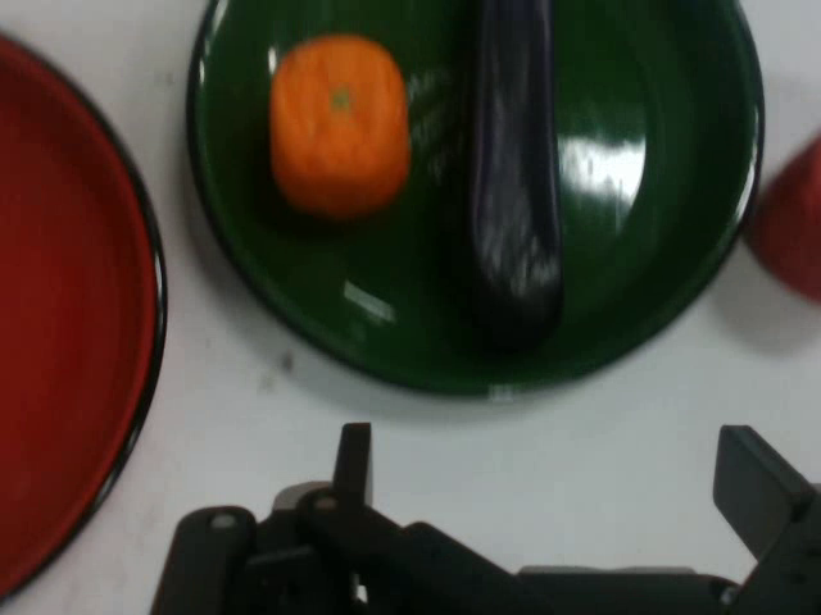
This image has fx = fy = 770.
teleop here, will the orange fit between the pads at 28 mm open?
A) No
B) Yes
A)
